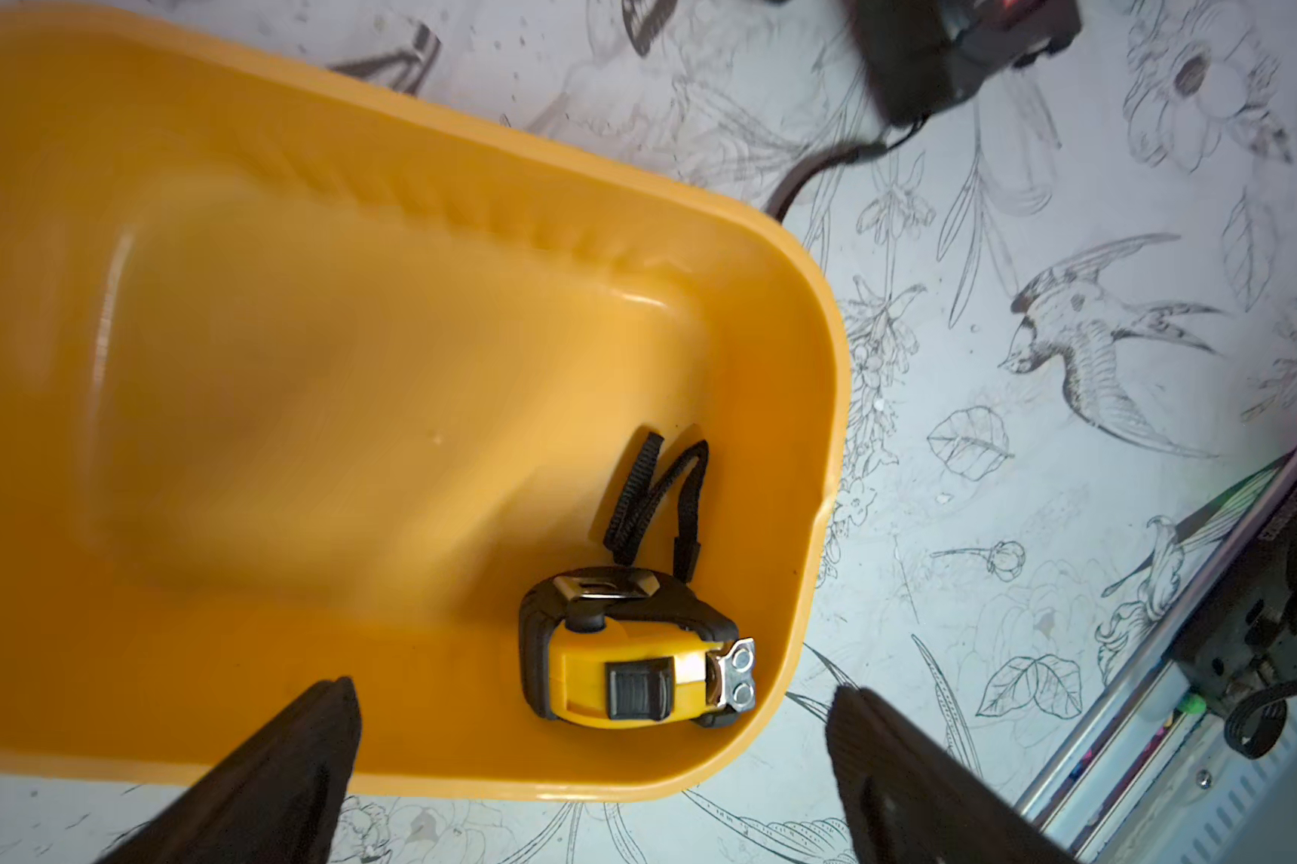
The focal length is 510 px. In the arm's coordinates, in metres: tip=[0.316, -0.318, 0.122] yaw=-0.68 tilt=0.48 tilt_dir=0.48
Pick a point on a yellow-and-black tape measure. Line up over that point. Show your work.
Yellow-and-black tape measure: pixel (633, 656)
Going straight down, the gripper lands at: (552, 577)
Offset right in the image ≈ 0.020 m
Offset up in the image ≈ -0.013 m
Image right, in the arm's axes = (cos(yaw), sin(yaw)) = (cos(-0.68), sin(-0.68)) = (0.778, -0.629)
Image up, in the arm's axes = (-sin(yaw), cos(yaw)) = (0.629, 0.778)
Move = offset right × image right + offset up × image up = 0.020 × (0.778, -0.629) + (-0.013) × (0.629, 0.778) = (0.007, -0.023) m
Goal = tip + move = (0.316, -0.318) + (0.007, -0.023) = (0.323, -0.341) m
Distance to move = √(0.007² + (-0.023)²) = 0.024 m
Already lined up (within 0.02 m)? 0.024 ≥ 0.02, so no
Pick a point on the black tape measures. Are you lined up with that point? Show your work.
Black tape measures: pixel (954, 38)
Going straight down, the gripper lands at: (552, 577)
Offset right in the image ≈ 0.142 m
Offset up in the image ≈ 0.176 m
Image right, in the arm's axes = (cos(yaw), sin(yaw)) = (cos(-0.68), sin(-0.68)) = (0.778, -0.629)
Image up, in the arm's axes = (-sin(yaw), cos(yaw)) = (0.629, 0.778)
Move = offset right × image right + offset up × image up = 0.142 × (0.778, -0.629) + 0.176 × (0.629, 0.778) = (0.221, 0.048) m
Goal = tip + move = (0.316, -0.318) + (0.221, 0.048) = (0.537, -0.270) m
Distance to move = √(0.221² + 0.048²) = 0.226 m
Lined up (within 0.02 m)? 0.226 ≥ 0.02, so no
